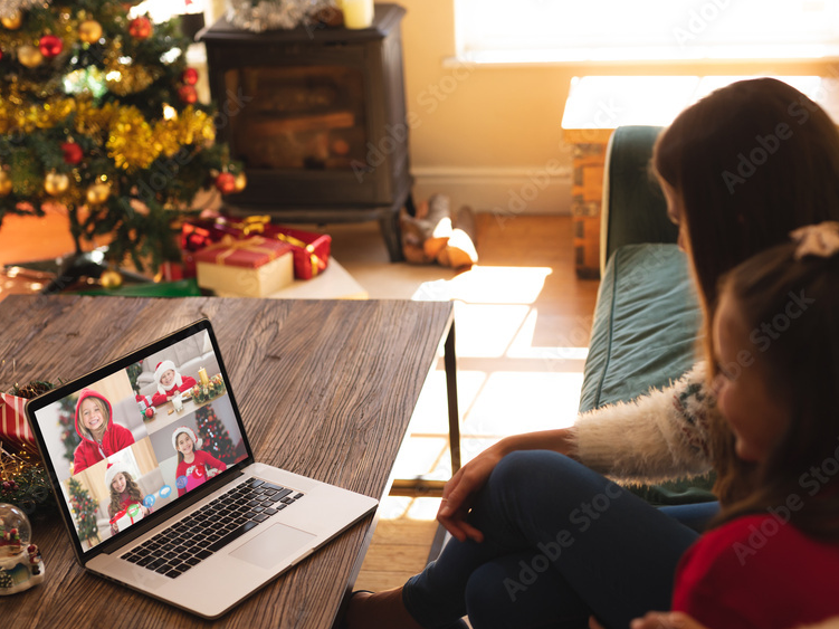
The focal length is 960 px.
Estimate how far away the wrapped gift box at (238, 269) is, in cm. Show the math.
Edges: (196, 266), (293, 266)
Physical span ≈ 29.6 cm
Apparent span = 293 − 196 = 97 px
Depth = focal length × physical span ÷ apparent span = 960 × 29.6 ÷ 97 = 292.9 cm
